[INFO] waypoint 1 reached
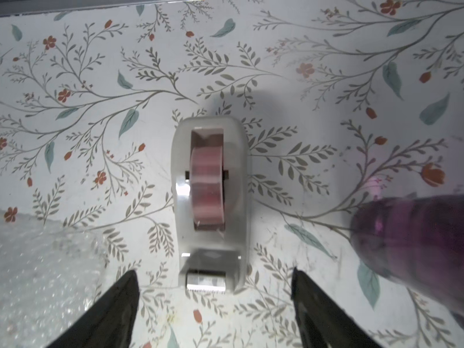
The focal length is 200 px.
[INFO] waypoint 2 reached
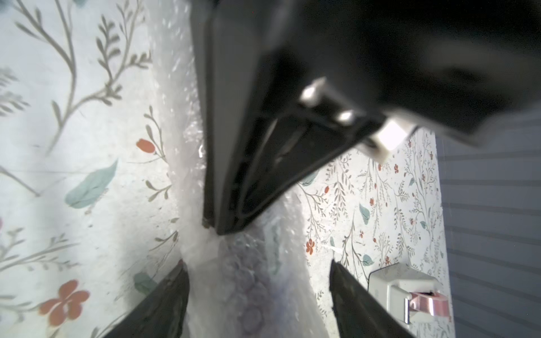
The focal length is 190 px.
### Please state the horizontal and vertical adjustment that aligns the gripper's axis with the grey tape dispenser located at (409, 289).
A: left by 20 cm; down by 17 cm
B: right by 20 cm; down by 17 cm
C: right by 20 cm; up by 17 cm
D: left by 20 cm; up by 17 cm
B

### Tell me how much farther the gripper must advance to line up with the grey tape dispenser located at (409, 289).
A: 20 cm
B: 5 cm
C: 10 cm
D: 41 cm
C

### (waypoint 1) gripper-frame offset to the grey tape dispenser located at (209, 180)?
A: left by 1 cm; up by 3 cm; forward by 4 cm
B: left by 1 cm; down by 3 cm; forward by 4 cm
A

